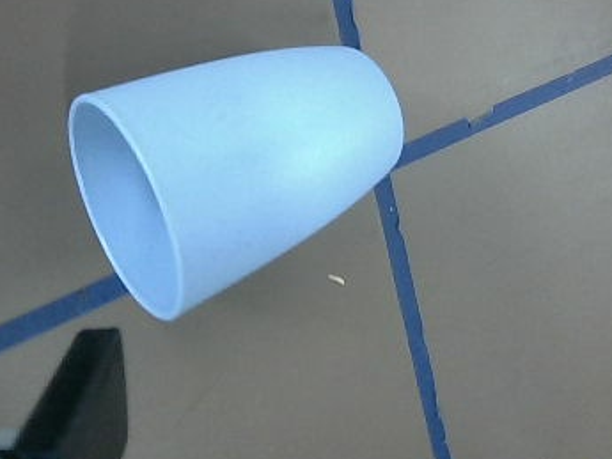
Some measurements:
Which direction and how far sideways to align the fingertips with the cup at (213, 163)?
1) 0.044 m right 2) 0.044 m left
2
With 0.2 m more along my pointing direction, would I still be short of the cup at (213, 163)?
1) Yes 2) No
2
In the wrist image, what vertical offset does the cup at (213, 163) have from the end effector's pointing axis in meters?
0.012 m up
